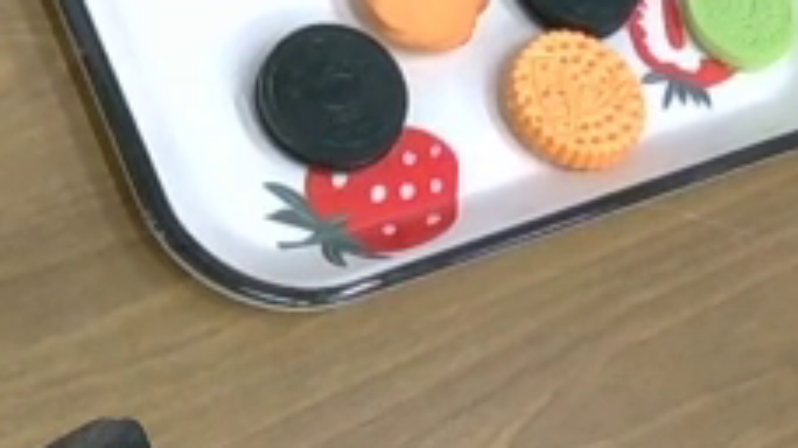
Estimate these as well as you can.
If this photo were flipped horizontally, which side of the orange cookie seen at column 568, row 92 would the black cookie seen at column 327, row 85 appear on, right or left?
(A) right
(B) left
A
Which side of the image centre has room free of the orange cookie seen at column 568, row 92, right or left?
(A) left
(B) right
A
